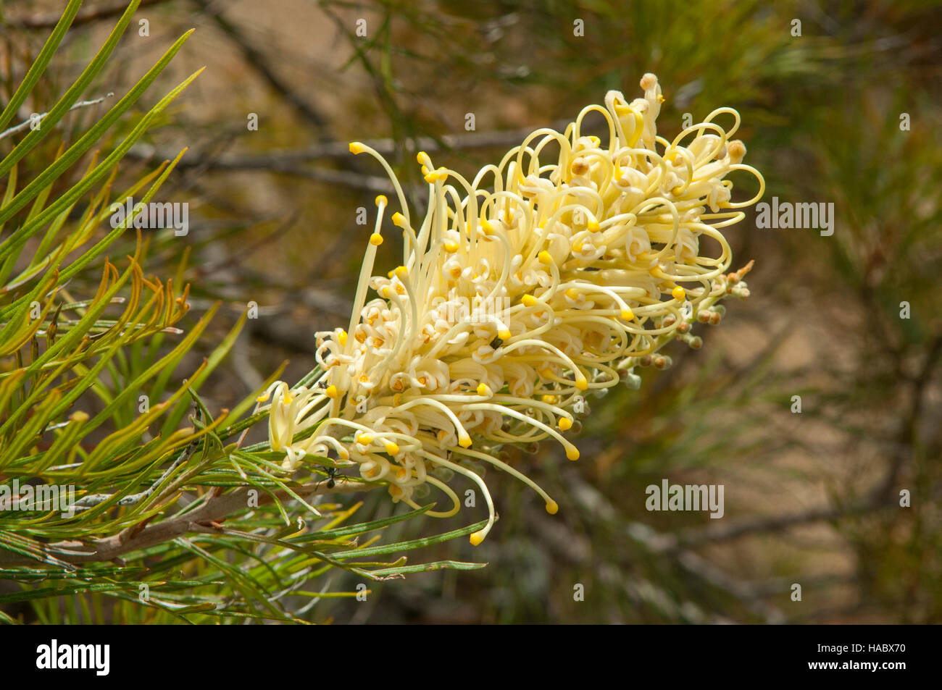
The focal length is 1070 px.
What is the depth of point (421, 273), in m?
0.25
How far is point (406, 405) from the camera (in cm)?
24.2
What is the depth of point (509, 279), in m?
0.24
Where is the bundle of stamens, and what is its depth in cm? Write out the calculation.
Pixel: (519, 300)
Endpoints: (289, 466), (738, 127)
Span in pixels = sqrt((738 - 289)^2 + (466 - 127)^2) = 563 px
Physical span ≈ 13.0 cm
Depth = focal length * physical span / span in pixels = 1070 * 13.0 / 563 = 24.7 cm
